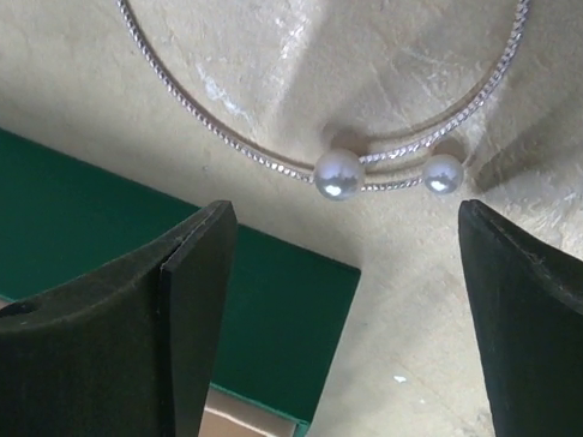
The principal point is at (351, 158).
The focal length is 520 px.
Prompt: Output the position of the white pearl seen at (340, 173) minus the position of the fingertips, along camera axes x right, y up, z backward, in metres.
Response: (-0.002, 0.011, 0.000)

